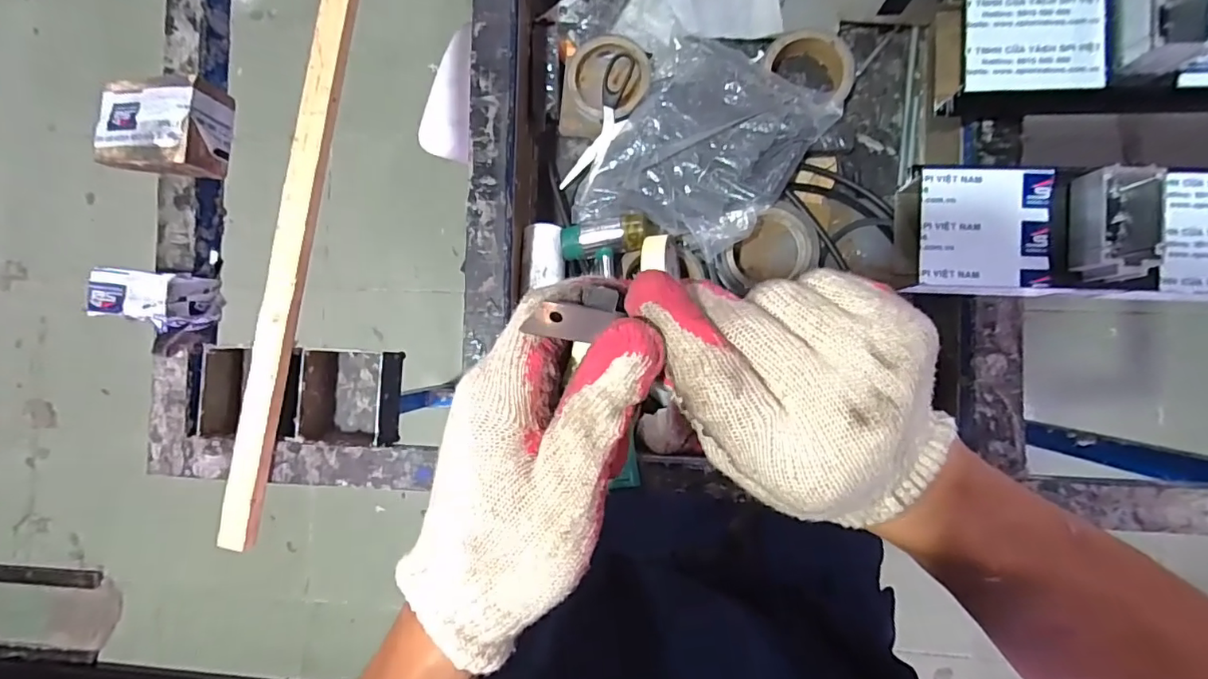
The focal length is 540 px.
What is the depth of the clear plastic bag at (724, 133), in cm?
58.2
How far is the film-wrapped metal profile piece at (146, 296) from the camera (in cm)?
55.6
